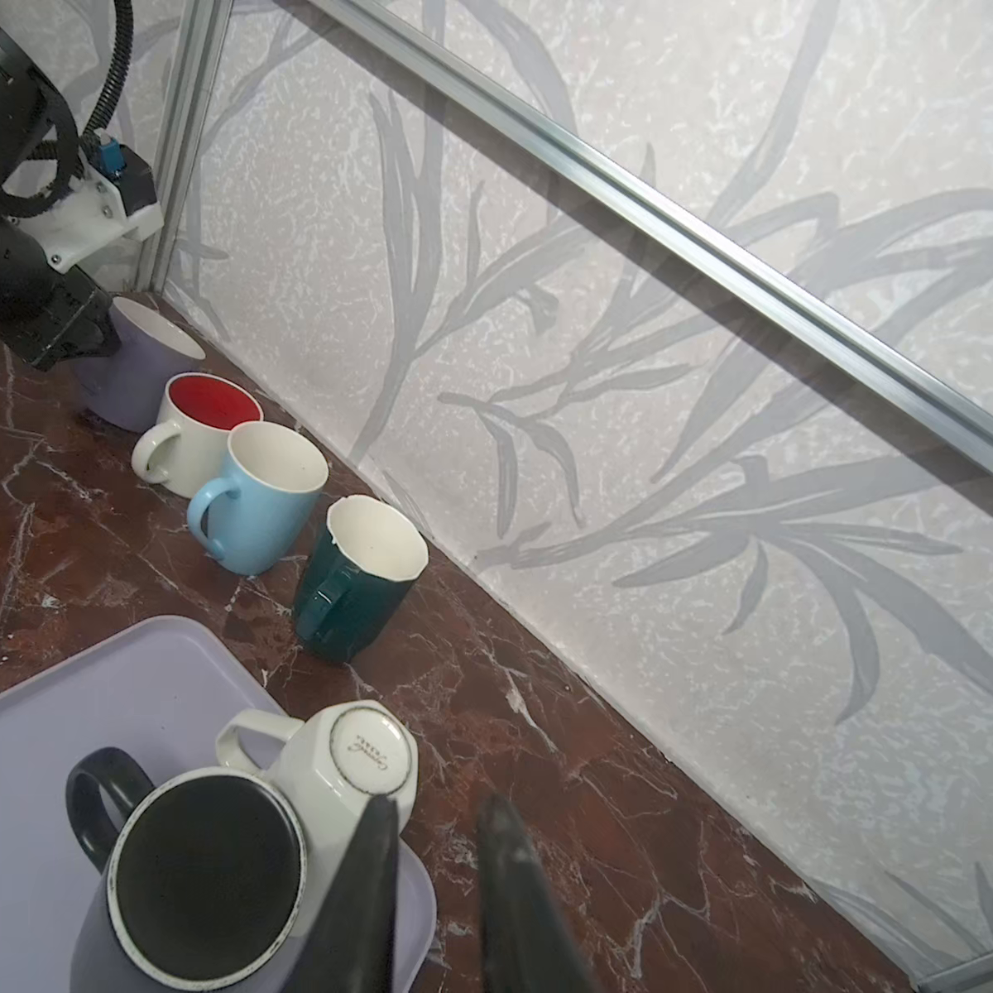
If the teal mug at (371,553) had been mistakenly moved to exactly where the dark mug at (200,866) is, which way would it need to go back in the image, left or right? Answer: Right.
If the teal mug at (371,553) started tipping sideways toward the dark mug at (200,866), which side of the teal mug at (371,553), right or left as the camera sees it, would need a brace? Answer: Left.
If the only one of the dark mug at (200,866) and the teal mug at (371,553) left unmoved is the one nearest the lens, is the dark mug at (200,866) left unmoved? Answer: Yes.
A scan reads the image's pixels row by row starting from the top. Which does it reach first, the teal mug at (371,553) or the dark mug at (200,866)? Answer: The teal mug.
